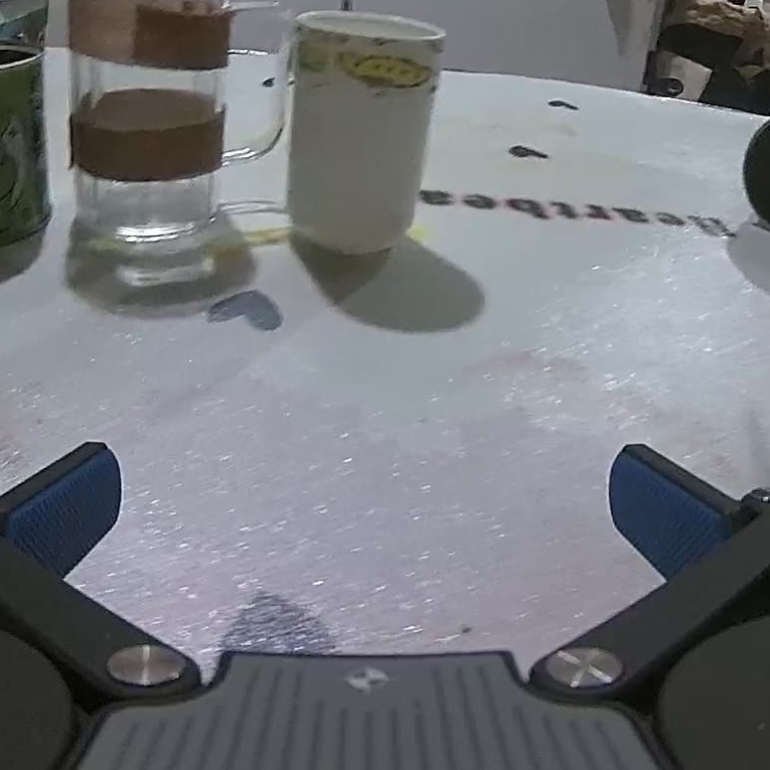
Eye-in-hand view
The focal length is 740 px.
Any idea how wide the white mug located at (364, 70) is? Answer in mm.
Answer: Around 58 millimeters
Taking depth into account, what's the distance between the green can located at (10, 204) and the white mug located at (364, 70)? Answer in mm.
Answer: Around 170 millimeters
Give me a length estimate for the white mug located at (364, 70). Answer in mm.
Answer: Around 113 millimeters
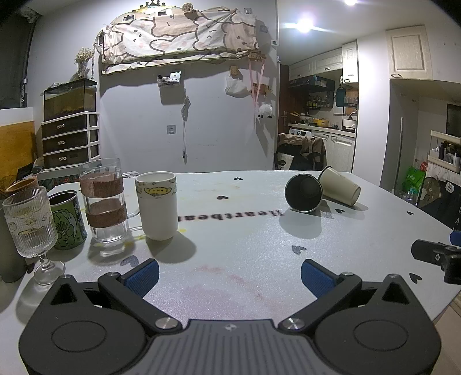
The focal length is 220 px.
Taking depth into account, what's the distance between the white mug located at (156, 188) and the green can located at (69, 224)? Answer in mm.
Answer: Around 171 millimeters
